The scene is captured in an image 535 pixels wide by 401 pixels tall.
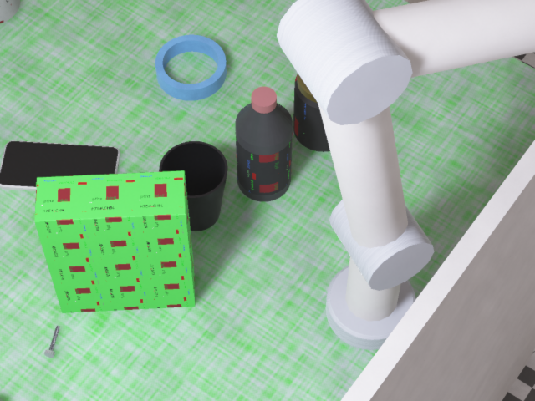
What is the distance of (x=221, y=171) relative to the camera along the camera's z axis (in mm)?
1508

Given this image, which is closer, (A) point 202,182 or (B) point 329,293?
(B) point 329,293

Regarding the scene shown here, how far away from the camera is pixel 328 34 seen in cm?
99.2

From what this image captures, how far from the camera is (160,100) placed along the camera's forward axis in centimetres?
166.0

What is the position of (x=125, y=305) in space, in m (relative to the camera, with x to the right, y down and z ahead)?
(-0.171, 0.126, 1.478)

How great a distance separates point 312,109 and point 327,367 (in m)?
0.32

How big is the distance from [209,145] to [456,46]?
0.53m

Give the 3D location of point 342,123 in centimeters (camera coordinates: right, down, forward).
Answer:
(6.3, -6.5, 102.5)

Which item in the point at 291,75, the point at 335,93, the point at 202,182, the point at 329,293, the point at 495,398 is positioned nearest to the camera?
the point at 335,93

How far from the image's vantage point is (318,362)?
1451mm

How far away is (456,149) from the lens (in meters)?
1.62

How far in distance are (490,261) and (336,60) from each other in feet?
1.18

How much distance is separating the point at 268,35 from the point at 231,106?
134 mm

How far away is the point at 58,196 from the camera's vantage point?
1323 mm

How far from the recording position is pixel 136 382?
4.716 ft

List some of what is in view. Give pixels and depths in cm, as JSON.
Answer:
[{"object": "bottle", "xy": [263, 147], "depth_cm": 147.1}, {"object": "cup", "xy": [199, 180], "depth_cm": 155.6}]

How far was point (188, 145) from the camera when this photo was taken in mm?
1507
